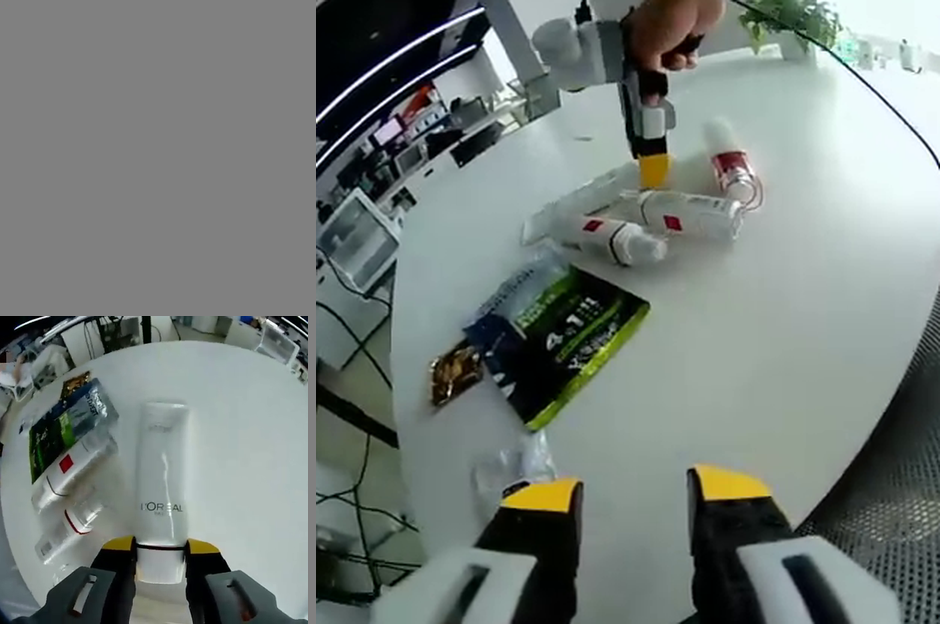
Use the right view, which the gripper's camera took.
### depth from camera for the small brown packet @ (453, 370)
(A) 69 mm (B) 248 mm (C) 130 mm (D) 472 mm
B

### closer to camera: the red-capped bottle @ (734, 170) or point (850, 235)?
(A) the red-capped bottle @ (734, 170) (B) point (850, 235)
B

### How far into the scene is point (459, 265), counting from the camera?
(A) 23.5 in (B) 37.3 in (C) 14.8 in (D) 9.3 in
C

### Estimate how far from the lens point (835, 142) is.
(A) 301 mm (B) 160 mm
A

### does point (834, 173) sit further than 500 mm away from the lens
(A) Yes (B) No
B

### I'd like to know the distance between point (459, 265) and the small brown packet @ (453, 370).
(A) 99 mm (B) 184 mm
B

